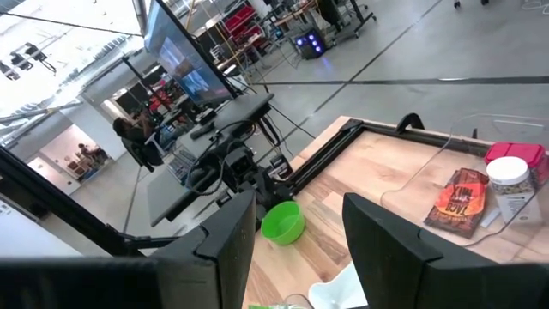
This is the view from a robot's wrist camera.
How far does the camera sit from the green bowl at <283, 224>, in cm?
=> 75.0 centimeters or so.
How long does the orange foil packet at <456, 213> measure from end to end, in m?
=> 0.122 meters.
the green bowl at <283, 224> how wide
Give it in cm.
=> The green bowl at <283, 224>: about 11.2 centimeters.
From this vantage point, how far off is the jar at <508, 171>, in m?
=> It's roughly 0.384 meters from the lens.
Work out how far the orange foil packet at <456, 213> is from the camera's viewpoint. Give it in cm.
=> It's 49.3 centimeters away.
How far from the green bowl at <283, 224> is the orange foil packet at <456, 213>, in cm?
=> Straight line: 40.5 centimeters.
